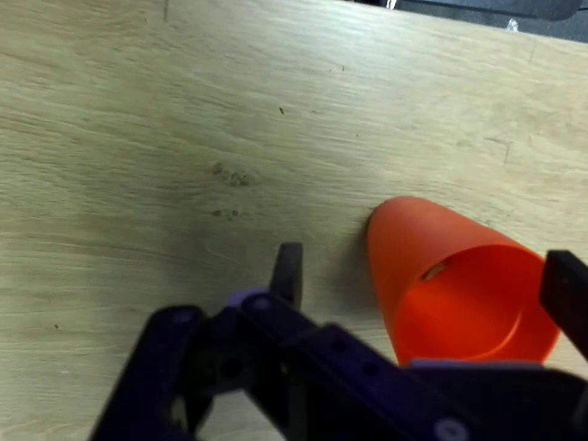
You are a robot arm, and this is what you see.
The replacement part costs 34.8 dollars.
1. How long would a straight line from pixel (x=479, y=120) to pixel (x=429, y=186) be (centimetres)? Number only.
5.8
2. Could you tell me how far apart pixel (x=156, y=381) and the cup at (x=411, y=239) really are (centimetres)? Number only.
18.2
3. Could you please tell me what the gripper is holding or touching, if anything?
It appears to be at an orange-red cup.
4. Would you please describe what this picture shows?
A dark robotic gripper is positioned around an orange-red cup lying on its side on a light wood-grain surface.
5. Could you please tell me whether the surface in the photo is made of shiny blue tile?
No, the surface is actually a light wood-grain one.
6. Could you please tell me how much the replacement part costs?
The replacement part costs 34.8 dollars.
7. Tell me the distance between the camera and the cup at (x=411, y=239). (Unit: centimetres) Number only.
24.6
